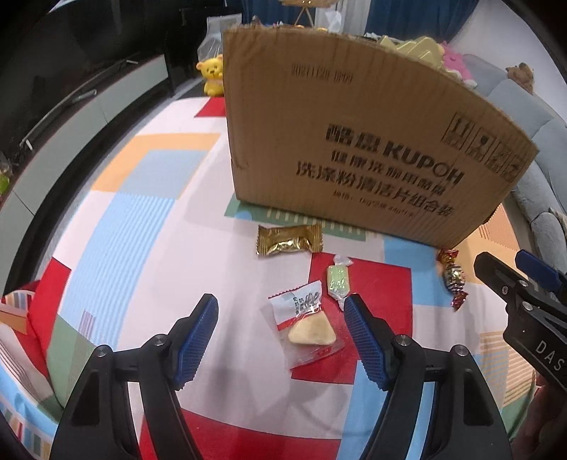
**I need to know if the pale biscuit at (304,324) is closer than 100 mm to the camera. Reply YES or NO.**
NO

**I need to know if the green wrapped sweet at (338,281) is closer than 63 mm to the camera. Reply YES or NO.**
NO

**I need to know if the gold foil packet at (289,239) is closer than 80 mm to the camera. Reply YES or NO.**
NO

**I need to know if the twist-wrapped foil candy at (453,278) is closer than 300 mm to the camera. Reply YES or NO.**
YES

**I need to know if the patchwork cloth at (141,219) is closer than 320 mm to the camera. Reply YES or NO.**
YES

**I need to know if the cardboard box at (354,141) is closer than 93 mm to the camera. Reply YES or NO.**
NO

